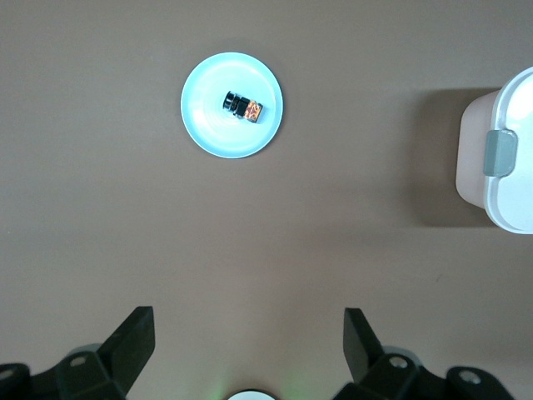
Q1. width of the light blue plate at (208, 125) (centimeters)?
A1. around 18.4 centimeters

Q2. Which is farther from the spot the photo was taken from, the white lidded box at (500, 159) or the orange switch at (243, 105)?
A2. the orange switch

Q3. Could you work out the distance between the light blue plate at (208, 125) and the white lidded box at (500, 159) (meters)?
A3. around 0.470 meters

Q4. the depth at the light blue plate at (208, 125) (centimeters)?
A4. around 60.1 centimeters

